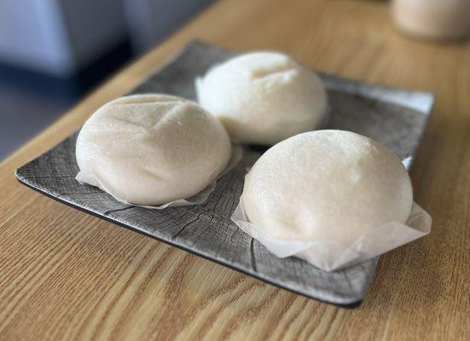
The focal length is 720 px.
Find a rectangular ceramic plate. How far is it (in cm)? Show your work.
Position in the image: (214, 216)
Edges: (26, 185), (409, 164)
Size in the image = √((409 - 26)² + (185 - 164)²) = 384 px
Actual size ≈ 22.6 cm
Distance = focal length × actual size / size in the image = 720 × 22.6 / 384 = 42.4 cm
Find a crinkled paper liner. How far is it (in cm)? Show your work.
Position in the image: (338, 250)
Edges: (242, 229), (430, 231)
Size in the image = √((430 - 242)² + (231 - 229)²) = 188 px
Actual size ≈ 9.9 cm
Distance = focal length × actual size / size in the image = 720 × 9.9 / 188 = 37.9 cm
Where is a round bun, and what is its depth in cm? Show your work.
Position in the image: (326, 188)
Edges: (242, 193), (409, 182)
Size in the image = √((409 - 242)² + (193 - 182)²) = 167 px
Actual size ≈ 9.1 cm
Distance = focal length × actual size / size in the image = 720 × 9.1 / 167 = 39.2 cm
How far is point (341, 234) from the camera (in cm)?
37.6
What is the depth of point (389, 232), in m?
0.381
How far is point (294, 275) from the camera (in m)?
0.372
